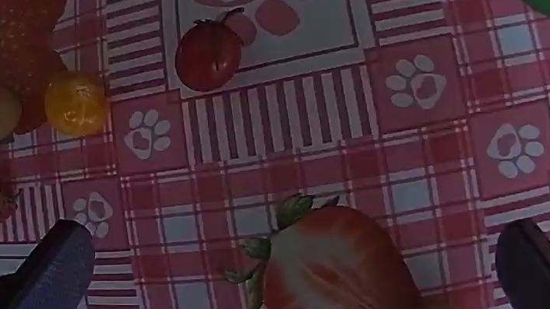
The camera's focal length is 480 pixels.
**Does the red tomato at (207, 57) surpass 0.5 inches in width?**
yes

